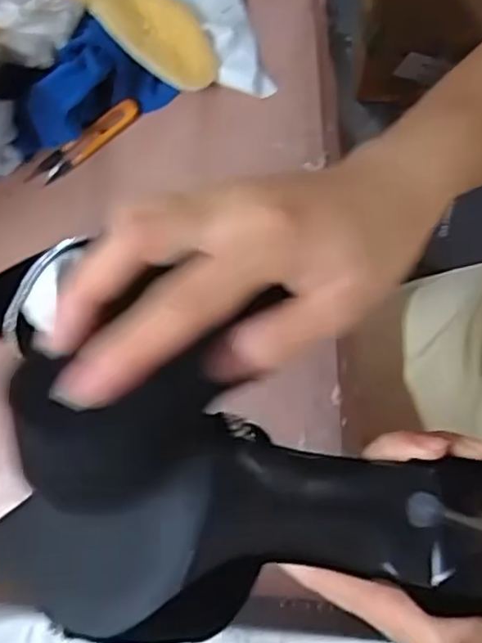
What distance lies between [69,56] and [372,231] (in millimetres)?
355

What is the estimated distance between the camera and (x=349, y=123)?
1.326 m

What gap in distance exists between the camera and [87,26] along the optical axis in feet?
1.605

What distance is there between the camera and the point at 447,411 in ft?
1.711

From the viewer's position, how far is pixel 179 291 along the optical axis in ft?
0.698

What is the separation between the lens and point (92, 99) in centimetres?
50.8

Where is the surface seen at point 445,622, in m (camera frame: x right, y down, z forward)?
(0.077, 0.110, 0.261)

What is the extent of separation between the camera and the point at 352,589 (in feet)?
0.877

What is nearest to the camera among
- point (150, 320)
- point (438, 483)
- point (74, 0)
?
point (150, 320)

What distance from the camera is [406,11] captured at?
99.5 cm

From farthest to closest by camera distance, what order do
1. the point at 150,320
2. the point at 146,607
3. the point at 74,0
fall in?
the point at 74,0 → the point at 146,607 → the point at 150,320

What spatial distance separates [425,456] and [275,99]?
353 millimetres

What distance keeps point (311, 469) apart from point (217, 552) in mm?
50

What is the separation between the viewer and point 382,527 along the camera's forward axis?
0.883 feet

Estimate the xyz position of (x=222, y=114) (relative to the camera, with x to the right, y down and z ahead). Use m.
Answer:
(-0.016, -0.172, 0.521)

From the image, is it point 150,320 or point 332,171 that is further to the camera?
point 332,171

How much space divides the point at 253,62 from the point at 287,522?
0.393 metres

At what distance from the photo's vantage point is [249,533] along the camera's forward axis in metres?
0.260

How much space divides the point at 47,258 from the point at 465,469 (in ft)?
1.021

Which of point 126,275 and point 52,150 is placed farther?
point 52,150

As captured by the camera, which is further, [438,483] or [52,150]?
[52,150]

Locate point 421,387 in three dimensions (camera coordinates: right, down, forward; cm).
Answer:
(14.8, 5.2, 53.7)

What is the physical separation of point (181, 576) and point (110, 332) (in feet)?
0.310
